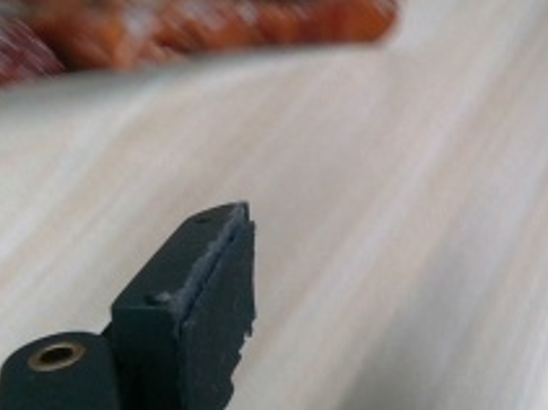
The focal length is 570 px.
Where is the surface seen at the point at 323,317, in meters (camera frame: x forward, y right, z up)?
(0.150, 0.013, -0.030)

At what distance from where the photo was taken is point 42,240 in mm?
165

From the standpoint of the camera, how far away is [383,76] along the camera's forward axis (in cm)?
19.2

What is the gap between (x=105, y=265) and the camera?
0.16 meters

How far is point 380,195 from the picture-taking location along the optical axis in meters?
0.17

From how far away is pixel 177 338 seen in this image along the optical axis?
0.07m

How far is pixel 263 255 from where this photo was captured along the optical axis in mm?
160

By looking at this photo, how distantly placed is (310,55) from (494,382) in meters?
0.12

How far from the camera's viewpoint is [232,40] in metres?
0.19

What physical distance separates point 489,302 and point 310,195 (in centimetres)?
6.0

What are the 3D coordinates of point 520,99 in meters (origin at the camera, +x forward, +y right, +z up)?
(0.185, 0.086, 0.037)

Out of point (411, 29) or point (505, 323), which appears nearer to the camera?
point (505, 323)

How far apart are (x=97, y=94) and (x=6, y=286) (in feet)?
0.22

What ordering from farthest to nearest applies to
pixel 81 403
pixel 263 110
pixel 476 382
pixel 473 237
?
pixel 263 110, pixel 473 237, pixel 476 382, pixel 81 403

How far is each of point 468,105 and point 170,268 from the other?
13.9cm

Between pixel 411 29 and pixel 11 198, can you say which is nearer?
pixel 11 198

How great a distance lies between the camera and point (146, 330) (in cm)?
7.1

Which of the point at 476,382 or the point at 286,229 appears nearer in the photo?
the point at 476,382

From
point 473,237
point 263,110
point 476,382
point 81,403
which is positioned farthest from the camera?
point 263,110

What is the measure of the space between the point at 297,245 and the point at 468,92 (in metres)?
0.08

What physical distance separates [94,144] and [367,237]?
0.09 meters

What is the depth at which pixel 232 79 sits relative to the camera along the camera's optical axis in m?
0.19

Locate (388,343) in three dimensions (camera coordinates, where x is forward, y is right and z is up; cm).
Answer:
(14.6, 3.0, -3.7)
